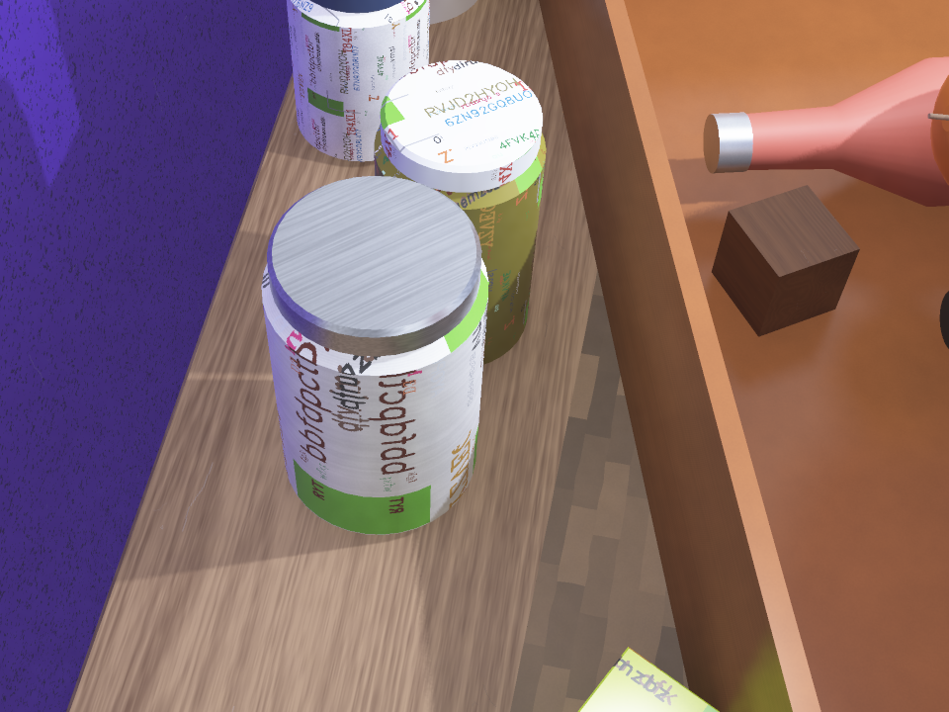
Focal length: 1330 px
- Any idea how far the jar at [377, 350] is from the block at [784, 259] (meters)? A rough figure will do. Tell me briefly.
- The distance of the jar at [377, 350] from the block at [784, 259] is about 0.24 m.
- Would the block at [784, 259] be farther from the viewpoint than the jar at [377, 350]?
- yes
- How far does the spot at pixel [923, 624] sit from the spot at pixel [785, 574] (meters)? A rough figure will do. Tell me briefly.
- From the spot at pixel [785, 574] to the spot at pixel [923, 624] it is 0.06 m.
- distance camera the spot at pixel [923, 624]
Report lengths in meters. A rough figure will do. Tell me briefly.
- Seen from the camera, the spot at pixel [923, 624] lies at a depth of 0.56 m.
